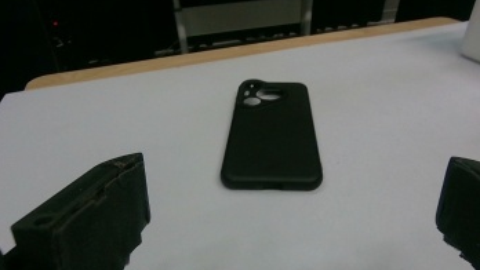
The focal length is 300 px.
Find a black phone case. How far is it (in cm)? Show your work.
Location: (269, 135)
Edge pixels: (228, 135), (315, 135)
Size in pixels = 315 - 228 = 87 px
Actual size ≈ 7.6 cm
Depth = focal length × actual size / size in pixels = 300 × 7.6 / 87 = 26.2 cm
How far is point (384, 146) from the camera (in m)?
0.266
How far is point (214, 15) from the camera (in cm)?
163.2
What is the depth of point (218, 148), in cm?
26.5
